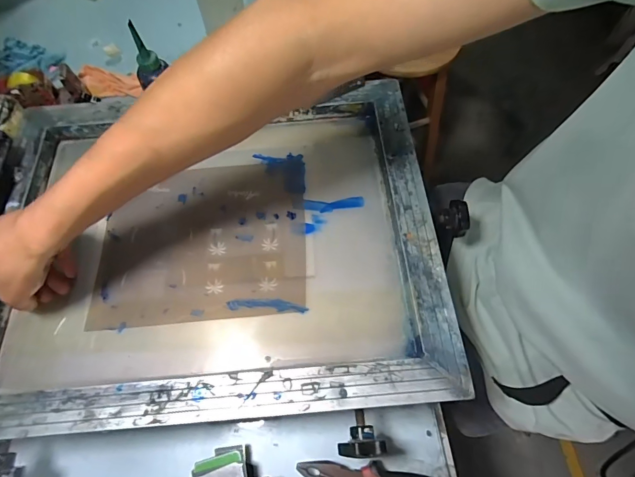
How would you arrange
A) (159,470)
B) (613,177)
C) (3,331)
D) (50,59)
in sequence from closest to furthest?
(613,177), (3,331), (159,470), (50,59)

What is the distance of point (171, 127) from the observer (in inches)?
9.87

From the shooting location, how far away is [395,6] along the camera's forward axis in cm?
20.4

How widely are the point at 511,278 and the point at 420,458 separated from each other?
22.5 cm

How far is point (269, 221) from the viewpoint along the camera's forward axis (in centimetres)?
44.1

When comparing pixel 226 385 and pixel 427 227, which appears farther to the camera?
pixel 427 227

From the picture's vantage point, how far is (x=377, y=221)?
43.7 cm

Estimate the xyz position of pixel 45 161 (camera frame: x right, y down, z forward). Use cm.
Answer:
(-34.5, -9.8, 47.3)

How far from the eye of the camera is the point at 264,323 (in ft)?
1.28

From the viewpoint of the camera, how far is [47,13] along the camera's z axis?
0.86m

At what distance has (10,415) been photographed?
33.0cm

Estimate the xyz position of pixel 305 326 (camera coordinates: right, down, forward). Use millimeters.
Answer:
(-13, 91, 386)

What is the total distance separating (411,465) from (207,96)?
427mm

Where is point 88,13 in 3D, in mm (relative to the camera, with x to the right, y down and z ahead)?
(-517, -509, 848)

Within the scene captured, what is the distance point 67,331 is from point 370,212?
35.1 cm

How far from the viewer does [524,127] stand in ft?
5.23

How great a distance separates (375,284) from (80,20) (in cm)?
92.0

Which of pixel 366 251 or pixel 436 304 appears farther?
pixel 366 251

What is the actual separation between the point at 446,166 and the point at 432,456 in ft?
4.66

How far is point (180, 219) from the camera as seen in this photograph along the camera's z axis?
1.460ft

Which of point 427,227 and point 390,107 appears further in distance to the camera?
point 390,107

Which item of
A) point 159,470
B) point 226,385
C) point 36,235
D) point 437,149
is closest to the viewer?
point 36,235

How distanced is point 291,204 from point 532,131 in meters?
1.57
